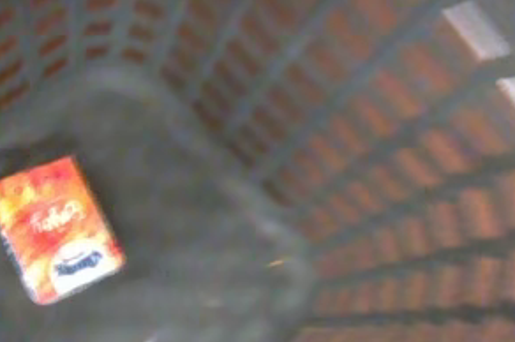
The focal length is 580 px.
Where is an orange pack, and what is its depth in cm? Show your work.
Position in the image: (62, 245)
Endpoints: (24, 171), (82, 286)
Size in the image = sqrt((82 - 24)^2 + (286 - 171)^2) = 129 px
Actual size ≈ 8.1 cm
Depth = focal length * actual size / size in the image = 580 * 8.1 / 129 = 36.4 cm
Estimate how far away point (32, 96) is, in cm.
37.8
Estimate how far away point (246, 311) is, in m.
0.408
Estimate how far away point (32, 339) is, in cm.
36.0
